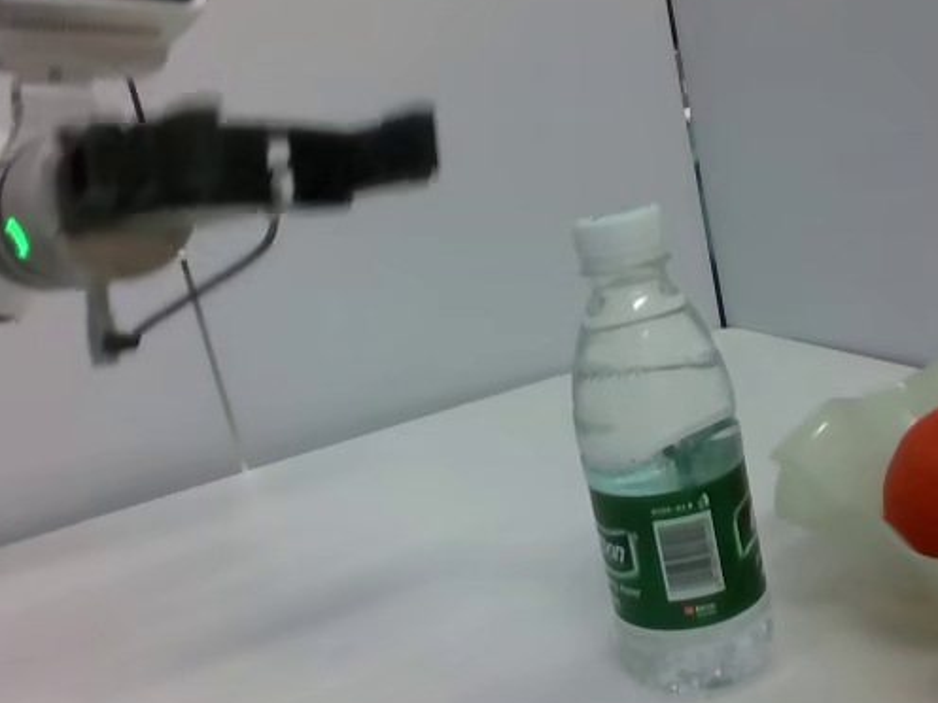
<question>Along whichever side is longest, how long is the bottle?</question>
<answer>0.176 m.</answer>
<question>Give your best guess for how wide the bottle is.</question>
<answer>0.056 m.</answer>
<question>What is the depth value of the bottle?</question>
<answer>0.395 m.</answer>
